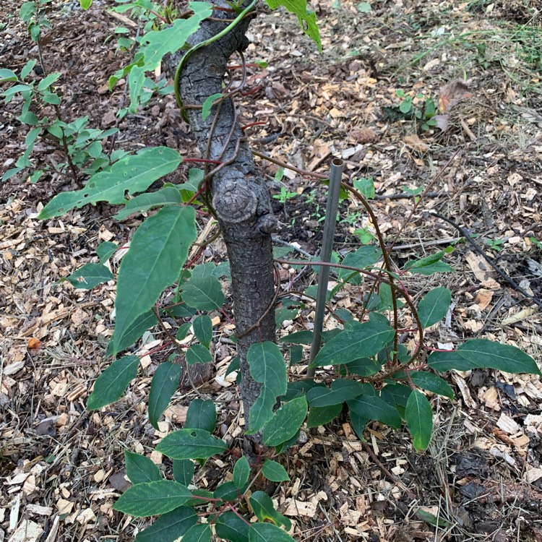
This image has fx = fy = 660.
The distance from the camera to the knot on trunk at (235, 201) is 880 millimetres.
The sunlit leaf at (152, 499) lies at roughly 946 millimetres from the camera.
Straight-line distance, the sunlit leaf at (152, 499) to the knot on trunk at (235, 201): 439 millimetres.
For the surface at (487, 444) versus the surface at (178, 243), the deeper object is the surface at (487, 444).
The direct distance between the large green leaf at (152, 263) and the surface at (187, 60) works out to 313 millimetres.
